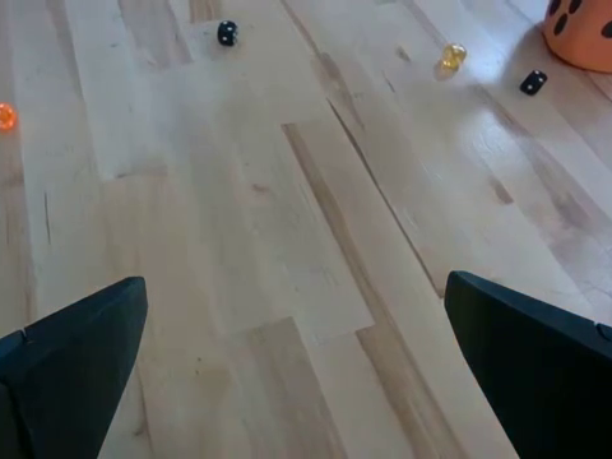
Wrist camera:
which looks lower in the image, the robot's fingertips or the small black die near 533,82 The robot's fingertips
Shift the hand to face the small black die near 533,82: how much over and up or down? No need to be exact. Right: 8 in, up: 2 in
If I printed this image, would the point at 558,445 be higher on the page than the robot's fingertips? No
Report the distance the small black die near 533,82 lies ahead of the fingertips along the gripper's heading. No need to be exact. Approx. 10 in
